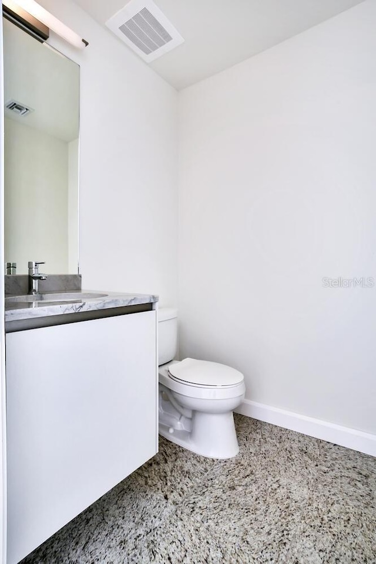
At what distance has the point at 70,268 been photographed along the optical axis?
1585mm

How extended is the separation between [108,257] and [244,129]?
50.5 inches

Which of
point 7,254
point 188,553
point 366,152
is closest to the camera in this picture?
point 188,553

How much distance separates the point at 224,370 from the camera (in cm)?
169

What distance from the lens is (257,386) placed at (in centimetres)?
200

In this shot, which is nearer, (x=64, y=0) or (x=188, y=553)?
(x=188, y=553)

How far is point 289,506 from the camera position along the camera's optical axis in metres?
1.22

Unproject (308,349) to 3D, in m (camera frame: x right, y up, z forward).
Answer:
(0.74, -0.42, 1.79)

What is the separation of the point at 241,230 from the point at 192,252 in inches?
17.5

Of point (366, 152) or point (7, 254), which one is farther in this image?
point (366, 152)

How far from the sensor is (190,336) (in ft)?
7.56

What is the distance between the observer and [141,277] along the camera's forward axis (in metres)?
2.02

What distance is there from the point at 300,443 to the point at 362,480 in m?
0.35

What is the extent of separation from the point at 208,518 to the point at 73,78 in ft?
7.29

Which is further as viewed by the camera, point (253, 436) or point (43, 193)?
point (253, 436)

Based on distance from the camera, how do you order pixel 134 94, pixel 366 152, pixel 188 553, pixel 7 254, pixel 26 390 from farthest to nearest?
pixel 134 94 > pixel 366 152 > pixel 7 254 > pixel 188 553 > pixel 26 390

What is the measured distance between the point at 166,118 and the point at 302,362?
2019 millimetres

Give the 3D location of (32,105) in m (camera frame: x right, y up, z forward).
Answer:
(-0.77, 0.88, 1.43)

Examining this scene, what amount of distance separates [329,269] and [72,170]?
5.15ft

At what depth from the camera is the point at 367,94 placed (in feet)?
5.15

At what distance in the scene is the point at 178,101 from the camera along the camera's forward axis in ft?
7.68

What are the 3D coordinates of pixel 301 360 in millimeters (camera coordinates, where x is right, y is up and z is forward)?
(712, -493, 1818)

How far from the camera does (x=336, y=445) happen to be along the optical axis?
65.6 inches
